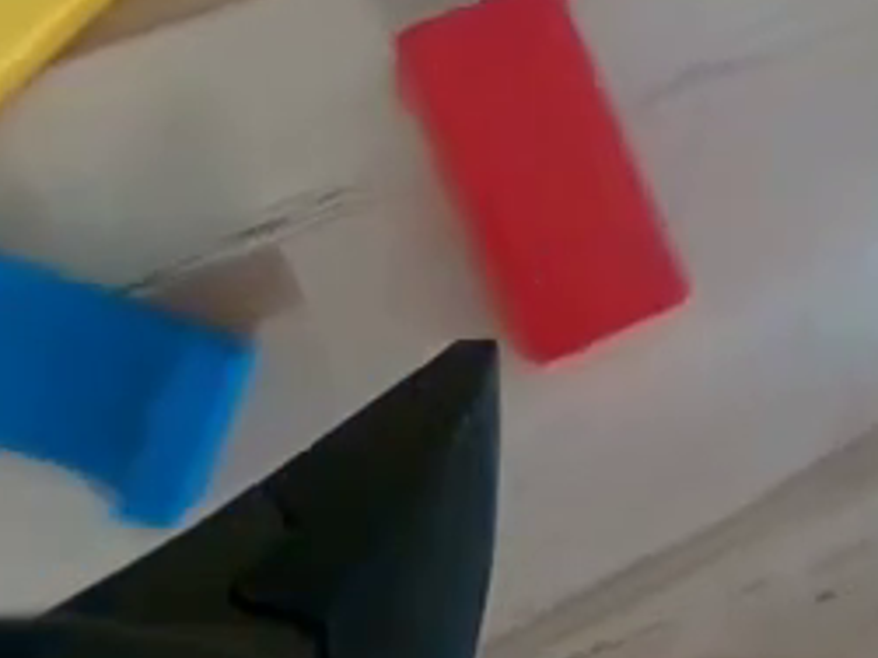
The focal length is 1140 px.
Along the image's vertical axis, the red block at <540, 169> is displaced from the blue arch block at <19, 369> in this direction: up.
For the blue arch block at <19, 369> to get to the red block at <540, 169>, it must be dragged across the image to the right.
